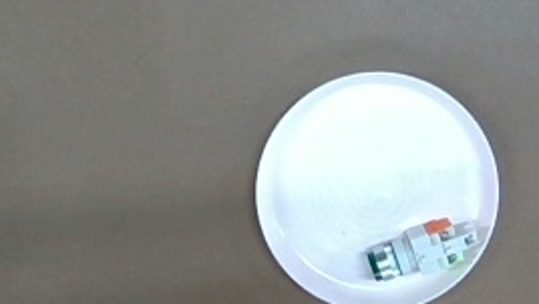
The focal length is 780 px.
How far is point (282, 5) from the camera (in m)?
0.60
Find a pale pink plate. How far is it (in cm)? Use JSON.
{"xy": [352, 158], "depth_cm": 60.3}
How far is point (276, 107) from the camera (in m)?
0.61
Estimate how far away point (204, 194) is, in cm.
61.3
